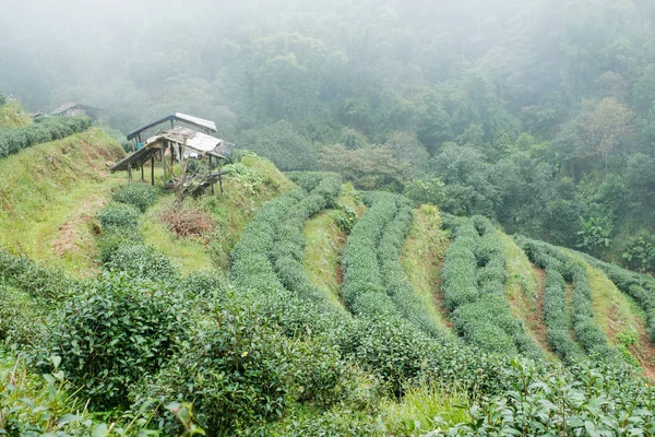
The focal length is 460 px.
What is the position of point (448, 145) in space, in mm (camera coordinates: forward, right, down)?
(45969, 11994, -7218)

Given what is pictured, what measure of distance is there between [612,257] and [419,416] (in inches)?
1447

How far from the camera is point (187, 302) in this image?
569 centimetres

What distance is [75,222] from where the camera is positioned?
41.4 feet

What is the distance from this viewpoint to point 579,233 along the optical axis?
35.8 meters

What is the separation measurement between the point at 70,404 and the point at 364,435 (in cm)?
311

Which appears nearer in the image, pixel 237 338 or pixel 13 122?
pixel 237 338

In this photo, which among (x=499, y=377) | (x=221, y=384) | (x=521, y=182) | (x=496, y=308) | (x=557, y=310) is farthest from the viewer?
(x=521, y=182)

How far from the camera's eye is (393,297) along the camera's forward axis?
628 inches

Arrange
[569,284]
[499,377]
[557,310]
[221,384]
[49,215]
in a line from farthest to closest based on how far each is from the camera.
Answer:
1. [569,284]
2. [557,310]
3. [49,215]
4. [499,377]
5. [221,384]

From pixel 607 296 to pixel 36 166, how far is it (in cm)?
2497

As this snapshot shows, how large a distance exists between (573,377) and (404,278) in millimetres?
11194

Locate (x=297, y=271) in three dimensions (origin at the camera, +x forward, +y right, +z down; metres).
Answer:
(14.62, -0.95, 1.67)

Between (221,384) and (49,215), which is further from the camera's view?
(49,215)

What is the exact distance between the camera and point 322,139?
49.4 meters

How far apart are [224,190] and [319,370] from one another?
1390 cm

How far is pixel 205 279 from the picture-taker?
33.2 feet

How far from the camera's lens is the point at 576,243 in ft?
120

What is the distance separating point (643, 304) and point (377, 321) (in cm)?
2127

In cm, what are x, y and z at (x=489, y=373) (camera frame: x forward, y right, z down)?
(755, 265, 252)

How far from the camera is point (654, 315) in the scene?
70.0 ft

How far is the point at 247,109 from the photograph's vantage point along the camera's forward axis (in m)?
51.0

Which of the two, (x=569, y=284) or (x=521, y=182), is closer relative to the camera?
(x=569, y=284)
